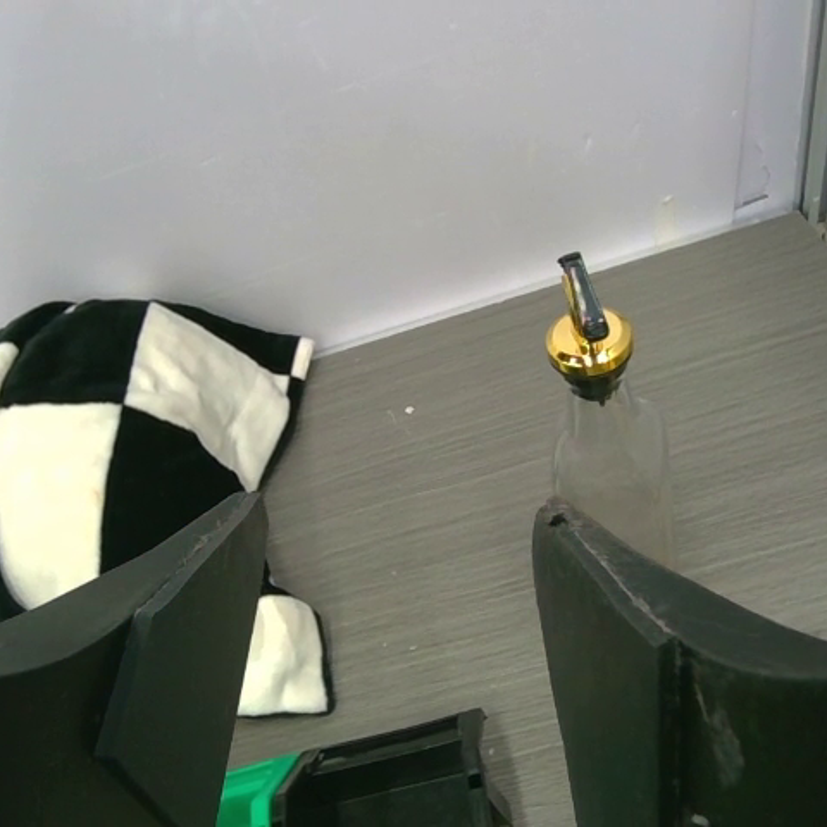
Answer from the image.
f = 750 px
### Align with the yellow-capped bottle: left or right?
right

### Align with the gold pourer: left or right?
right

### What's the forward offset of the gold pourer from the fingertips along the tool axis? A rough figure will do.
Something like 13 centimeters.

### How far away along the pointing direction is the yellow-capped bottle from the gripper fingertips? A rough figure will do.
About 12 centimeters, forward only.

